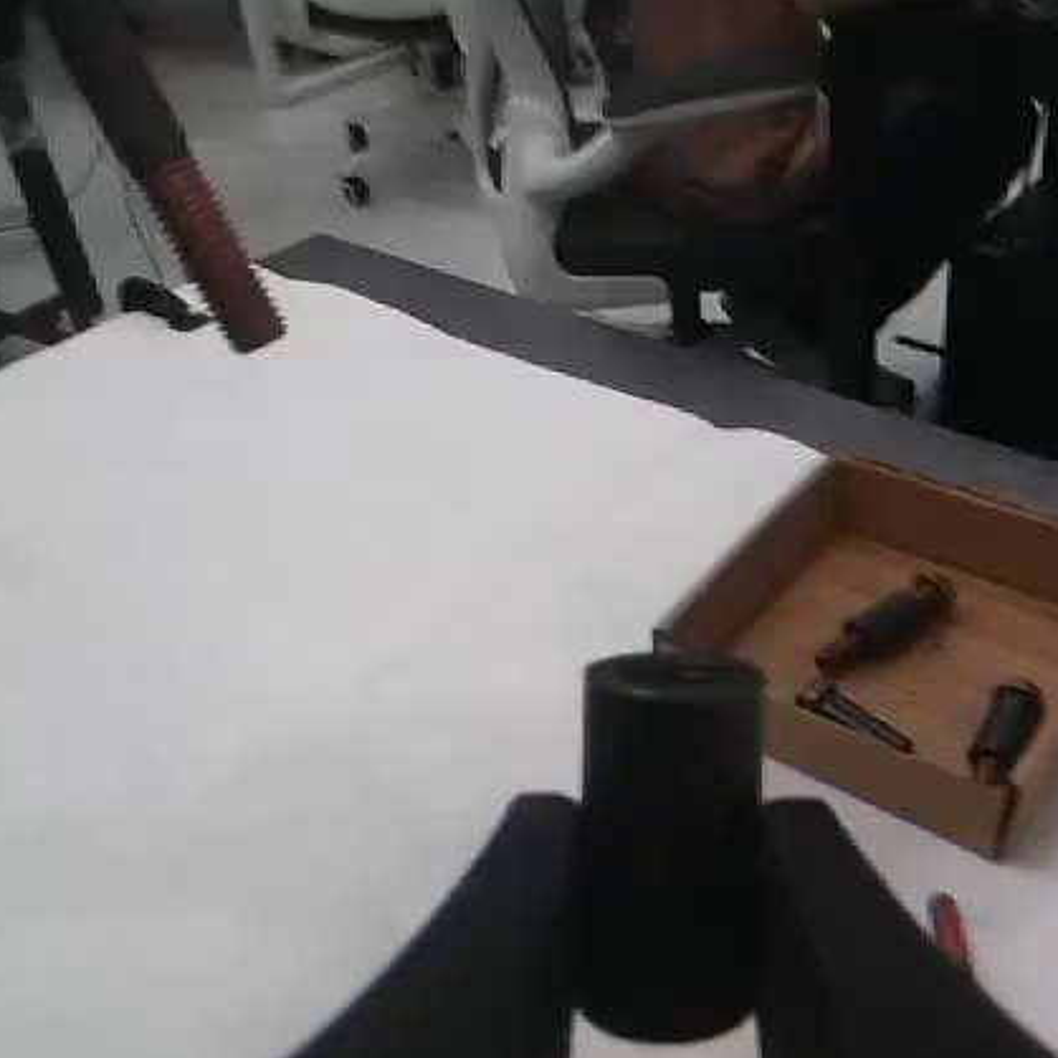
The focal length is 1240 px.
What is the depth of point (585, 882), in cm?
11.5
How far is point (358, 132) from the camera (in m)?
3.118
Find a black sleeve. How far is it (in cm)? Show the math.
Position in the image: (669, 833)
Edges: (663, 1044), (676, 654)
Span in pixels = √((676 − 663)² + (1044 − 654)²) = 390 px
Actual span ≈ 3.6 cm
Distance from the camera = focal length × actual span ÷ span in pixels = 1240 × 3.6 ÷ 390 = 11.4 cm
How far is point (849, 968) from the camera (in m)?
0.086
